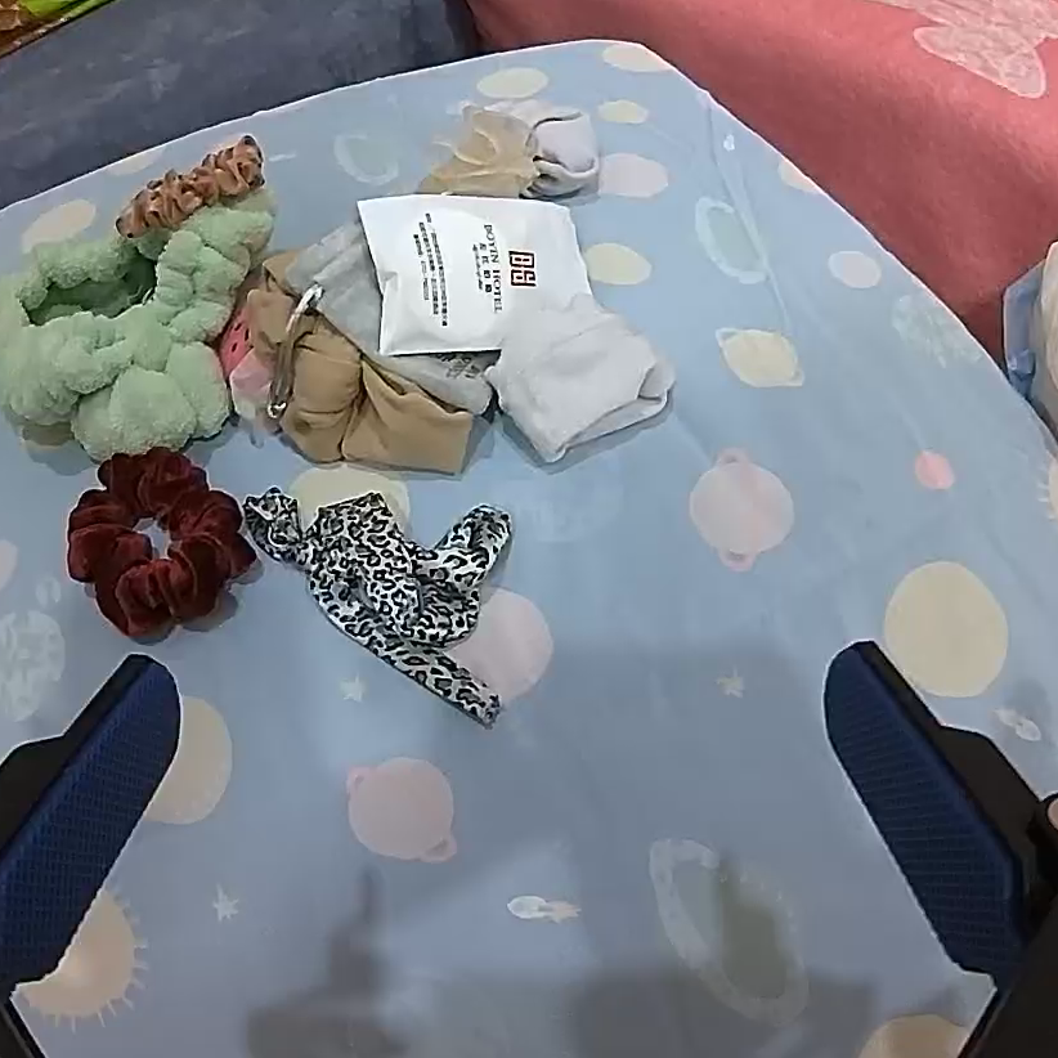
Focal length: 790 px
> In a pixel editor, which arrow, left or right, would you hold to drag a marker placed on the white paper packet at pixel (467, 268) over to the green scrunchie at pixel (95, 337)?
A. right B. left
B. left
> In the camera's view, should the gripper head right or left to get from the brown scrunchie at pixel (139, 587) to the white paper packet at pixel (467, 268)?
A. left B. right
B. right
